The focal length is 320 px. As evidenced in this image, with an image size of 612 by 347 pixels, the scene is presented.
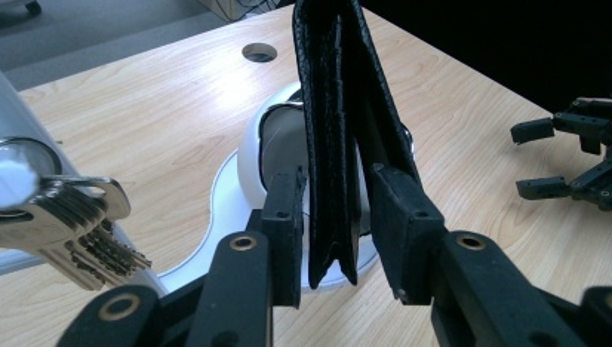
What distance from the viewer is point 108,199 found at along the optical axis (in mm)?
94

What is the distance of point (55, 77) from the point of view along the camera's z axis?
1.172 metres

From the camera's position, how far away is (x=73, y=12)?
1.435 m

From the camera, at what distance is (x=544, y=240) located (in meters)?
0.317

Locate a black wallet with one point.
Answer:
[340,135]

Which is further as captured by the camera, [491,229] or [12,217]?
[491,229]

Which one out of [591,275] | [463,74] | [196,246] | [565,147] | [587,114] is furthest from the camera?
[463,74]

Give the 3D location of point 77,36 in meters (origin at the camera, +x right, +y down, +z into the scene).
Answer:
(-0.959, -0.576, 1.339)

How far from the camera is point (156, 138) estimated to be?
1.091ft

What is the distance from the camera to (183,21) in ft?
4.903

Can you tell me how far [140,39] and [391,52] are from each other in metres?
1.287

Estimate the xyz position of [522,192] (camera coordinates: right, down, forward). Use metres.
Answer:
(0.218, 0.019, 0.322)

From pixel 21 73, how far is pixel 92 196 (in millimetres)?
1501

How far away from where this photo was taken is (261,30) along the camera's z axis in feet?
1.598

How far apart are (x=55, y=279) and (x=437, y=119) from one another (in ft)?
1.394

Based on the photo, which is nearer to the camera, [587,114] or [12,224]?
[12,224]

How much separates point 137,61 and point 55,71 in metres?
1.101

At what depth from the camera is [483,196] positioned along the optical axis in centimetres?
34.3
